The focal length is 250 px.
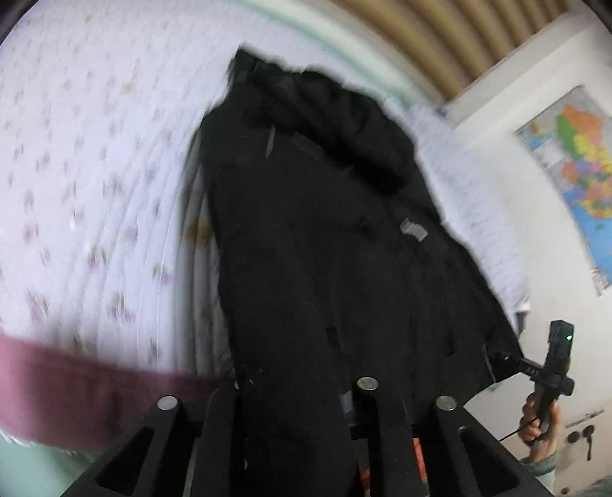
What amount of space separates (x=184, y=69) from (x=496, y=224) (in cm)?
102.5

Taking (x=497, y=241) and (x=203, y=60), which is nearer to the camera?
(x=203, y=60)

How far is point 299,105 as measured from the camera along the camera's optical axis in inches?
11.40

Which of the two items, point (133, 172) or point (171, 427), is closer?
point (171, 427)

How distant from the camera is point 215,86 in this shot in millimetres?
284

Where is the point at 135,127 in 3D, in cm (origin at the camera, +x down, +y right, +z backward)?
(-11.6, -15.9, -18.0)

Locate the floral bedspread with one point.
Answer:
(88, 170)

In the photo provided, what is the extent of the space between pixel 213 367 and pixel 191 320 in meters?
0.03

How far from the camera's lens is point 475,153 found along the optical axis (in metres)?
1.10

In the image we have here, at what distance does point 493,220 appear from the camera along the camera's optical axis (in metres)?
0.76

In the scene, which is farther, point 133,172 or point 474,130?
point 474,130

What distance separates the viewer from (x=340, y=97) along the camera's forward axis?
325 mm

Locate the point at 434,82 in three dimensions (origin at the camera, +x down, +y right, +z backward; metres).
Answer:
(-0.857, 0.644, -0.965)

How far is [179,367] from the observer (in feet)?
0.38

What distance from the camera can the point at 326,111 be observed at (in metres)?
0.30

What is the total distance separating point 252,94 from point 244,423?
1.078 feet

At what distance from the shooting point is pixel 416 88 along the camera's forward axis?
1023mm

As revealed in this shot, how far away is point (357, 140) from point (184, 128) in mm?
216
